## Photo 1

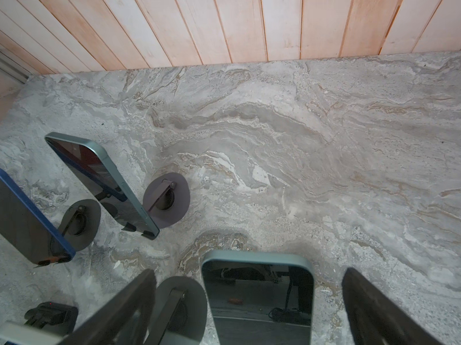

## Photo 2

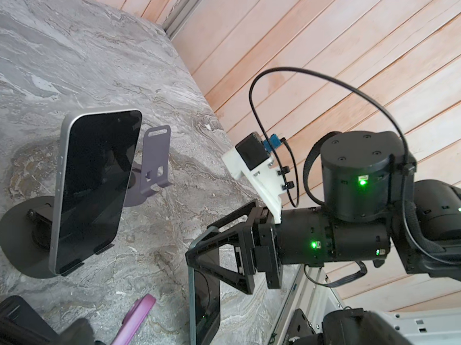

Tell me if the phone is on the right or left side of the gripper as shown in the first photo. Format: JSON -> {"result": "left"}
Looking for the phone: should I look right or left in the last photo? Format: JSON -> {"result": "left"}
